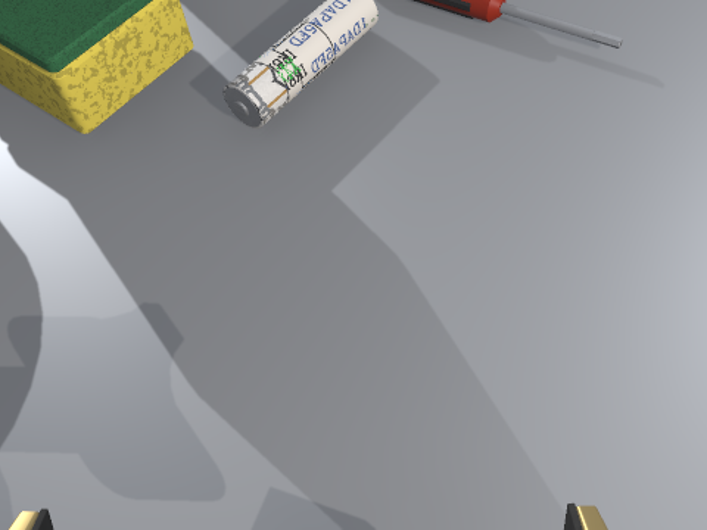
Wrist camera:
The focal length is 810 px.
More than 420 millimetres between the camera and the sponge near [65, 49]? Answer in JSON.
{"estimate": false}
In three-dimensional space, how far apart are the sponge near [65, 49] and the battery near [298, 59] (mm)? Answer in JSON.
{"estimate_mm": 76}
Depth-wise, pixel [34, 427] or the battery near [298, 59]: which comes first? Answer in JSON.
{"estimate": "pixel [34, 427]"}
Can you tell me whether pixel [324, 149] or pixel [551, 454] is closer to the camera? Answer in JSON.
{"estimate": "pixel [551, 454]"}
Estimate the extra distance from the camera to pixel [685, 105] compared with pixel [511, 309]. I need it in mm. Answer in JSON.
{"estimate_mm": 40}
Estimate the distance between the camera and pixel [314, 373]. I need it in mm. Answer in JSON.
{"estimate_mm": 226}
Is pixel [221, 131] at less than 600 millimetres from the camera? Answer in JSON.
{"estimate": true}
